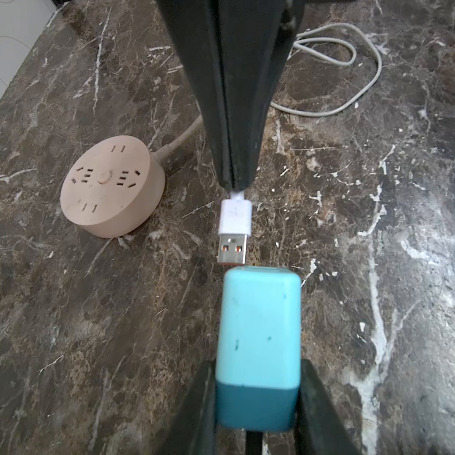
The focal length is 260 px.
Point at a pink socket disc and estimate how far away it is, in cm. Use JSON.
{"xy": [112, 184], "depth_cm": 24.8}
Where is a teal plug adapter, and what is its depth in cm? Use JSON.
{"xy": [258, 327], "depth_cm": 7.9}
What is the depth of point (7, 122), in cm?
40.0
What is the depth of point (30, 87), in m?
0.429
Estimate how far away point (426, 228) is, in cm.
19.6
